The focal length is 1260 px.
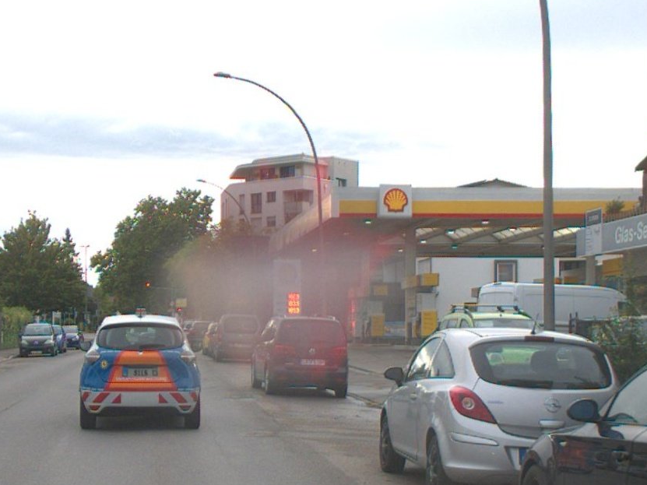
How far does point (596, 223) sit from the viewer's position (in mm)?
43940

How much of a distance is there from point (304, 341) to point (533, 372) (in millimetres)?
14933

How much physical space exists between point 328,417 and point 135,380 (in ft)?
14.6

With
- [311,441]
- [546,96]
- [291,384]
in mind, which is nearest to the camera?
[311,441]

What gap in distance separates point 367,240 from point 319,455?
4771 cm

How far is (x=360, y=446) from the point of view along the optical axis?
605 inches

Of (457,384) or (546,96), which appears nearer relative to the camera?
(457,384)

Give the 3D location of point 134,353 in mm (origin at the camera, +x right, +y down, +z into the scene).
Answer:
(-2537, 1424, 16705)

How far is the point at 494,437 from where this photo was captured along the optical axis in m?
10.0

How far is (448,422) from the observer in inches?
401

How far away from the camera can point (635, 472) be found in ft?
22.5

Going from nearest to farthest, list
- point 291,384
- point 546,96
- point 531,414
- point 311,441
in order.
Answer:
point 531,414 → point 311,441 → point 546,96 → point 291,384

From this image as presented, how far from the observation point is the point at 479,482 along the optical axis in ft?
34.3

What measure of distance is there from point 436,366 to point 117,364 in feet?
21.4

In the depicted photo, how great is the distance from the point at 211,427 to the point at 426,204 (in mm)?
30611

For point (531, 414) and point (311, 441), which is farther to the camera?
point (311, 441)

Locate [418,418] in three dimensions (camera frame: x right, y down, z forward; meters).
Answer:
(0.86, 1.53, 11.51)

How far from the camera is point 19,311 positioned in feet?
248

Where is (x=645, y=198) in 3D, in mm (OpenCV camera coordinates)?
(11795, -1497, 48165)

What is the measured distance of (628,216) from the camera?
4476 cm

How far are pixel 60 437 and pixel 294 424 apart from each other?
13.3 ft

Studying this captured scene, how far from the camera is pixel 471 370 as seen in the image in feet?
34.3
